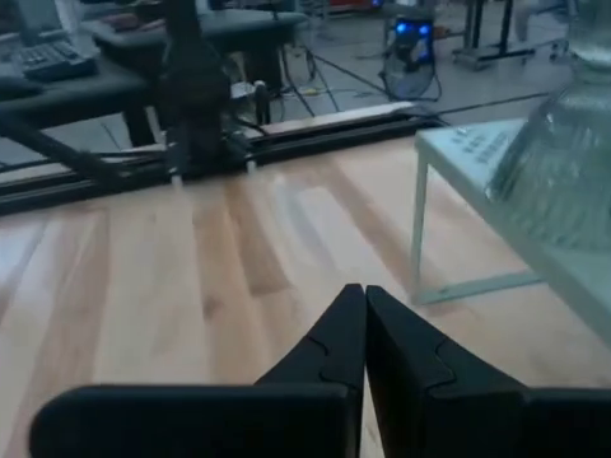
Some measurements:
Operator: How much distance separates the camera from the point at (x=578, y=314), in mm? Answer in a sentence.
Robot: It's about 140 millimeters away.
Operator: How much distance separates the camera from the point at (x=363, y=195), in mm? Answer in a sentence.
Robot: It's about 523 millimeters away.
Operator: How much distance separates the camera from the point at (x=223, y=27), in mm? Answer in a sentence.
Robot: It's about 994 millimeters away.
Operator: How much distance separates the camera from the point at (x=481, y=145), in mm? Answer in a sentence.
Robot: It's about 245 millimeters away.
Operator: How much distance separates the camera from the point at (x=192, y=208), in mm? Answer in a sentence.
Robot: It's about 536 millimeters away.
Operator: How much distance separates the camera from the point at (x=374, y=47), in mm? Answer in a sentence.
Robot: It's about 4448 millimeters away.
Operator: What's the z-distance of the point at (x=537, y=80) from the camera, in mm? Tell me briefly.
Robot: Approximately 3725 millimeters.
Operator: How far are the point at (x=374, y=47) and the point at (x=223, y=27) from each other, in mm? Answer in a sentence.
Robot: My estimate is 3876 millimeters.
